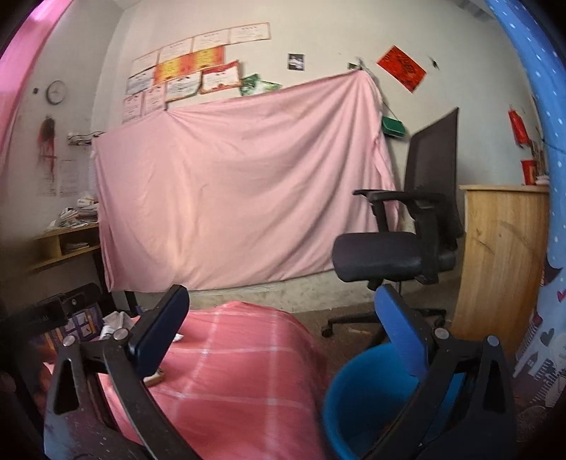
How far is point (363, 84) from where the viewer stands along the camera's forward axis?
3.374 ft

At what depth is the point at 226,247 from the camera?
46.92 inches

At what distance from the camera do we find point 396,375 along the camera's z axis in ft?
0.884

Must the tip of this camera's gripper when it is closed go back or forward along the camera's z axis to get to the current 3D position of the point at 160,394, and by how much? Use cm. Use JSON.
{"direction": "forward", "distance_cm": 4.2}

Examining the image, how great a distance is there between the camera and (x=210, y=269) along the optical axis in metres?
1.209

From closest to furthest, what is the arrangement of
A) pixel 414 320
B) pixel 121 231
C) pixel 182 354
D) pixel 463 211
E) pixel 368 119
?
pixel 414 320 → pixel 182 354 → pixel 463 211 → pixel 368 119 → pixel 121 231

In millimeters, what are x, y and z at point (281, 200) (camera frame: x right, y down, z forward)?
(11, -135, 1158)

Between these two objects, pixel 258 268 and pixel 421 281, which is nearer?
pixel 421 281

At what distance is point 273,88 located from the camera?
3.641ft

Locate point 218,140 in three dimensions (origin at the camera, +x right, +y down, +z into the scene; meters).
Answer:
(-0.346, -0.481, 1.129)

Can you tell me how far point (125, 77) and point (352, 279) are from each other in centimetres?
204.3

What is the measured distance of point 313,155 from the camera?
1.125 m

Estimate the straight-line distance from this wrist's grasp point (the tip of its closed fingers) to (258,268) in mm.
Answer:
1094

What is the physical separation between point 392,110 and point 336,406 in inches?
57.43

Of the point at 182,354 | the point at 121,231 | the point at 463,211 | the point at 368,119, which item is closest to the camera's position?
the point at 182,354

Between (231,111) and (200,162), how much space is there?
13.74 inches

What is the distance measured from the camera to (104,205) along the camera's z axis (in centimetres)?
108.9

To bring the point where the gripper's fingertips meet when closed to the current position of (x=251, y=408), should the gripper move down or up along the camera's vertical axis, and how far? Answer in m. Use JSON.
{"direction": "down", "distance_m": 0.152}

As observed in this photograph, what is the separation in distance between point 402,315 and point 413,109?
1.541 m

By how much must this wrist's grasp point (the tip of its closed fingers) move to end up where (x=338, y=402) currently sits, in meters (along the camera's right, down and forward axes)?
(0.076, 0.194, 0.076)

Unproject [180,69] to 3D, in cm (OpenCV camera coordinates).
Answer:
(-68.4, -108.2, 109.4)

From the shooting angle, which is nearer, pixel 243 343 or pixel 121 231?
pixel 243 343

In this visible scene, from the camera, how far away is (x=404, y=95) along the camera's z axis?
107.7 centimetres

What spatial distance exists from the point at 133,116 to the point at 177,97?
370 millimetres

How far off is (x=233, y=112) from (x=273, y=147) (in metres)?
0.328

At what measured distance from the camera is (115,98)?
1116 mm
